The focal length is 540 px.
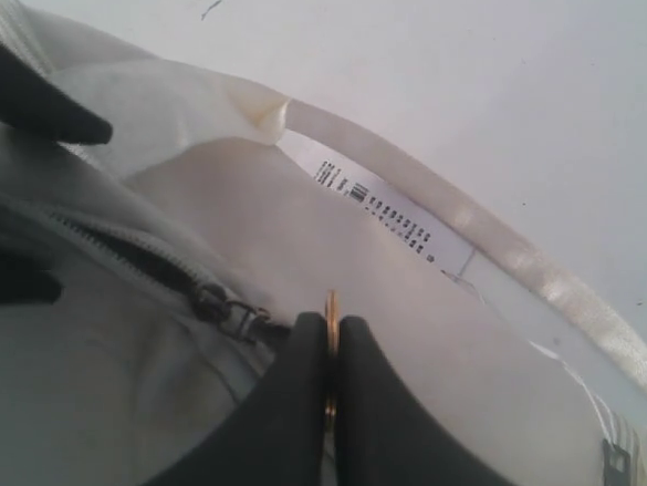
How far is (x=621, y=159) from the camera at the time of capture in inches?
10.73

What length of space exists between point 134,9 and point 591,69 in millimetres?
254

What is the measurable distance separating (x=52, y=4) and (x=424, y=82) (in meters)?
0.22

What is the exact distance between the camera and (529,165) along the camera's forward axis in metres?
0.28

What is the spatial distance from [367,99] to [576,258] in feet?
0.44

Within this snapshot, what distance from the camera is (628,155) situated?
27.2cm

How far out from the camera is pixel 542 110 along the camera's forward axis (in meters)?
0.28

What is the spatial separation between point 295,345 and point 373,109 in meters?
0.21

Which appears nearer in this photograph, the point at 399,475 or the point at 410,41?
the point at 399,475

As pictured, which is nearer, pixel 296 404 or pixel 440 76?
pixel 296 404

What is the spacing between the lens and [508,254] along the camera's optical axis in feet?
0.90

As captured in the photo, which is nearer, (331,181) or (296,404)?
(296,404)

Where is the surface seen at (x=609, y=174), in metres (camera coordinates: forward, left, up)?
(0.273, -0.144, 0.035)

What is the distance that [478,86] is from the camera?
0.934 feet

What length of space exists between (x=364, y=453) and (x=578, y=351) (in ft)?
0.76

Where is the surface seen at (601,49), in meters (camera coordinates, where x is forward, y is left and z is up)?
(0.279, -0.144, 0.101)

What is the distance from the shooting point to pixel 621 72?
276 millimetres

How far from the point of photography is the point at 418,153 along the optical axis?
0.28 meters

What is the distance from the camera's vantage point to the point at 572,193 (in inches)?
10.78

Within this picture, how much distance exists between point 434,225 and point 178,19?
185 millimetres

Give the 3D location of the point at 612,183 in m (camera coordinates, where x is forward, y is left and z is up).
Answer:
(0.272, -0.145, 0.030)
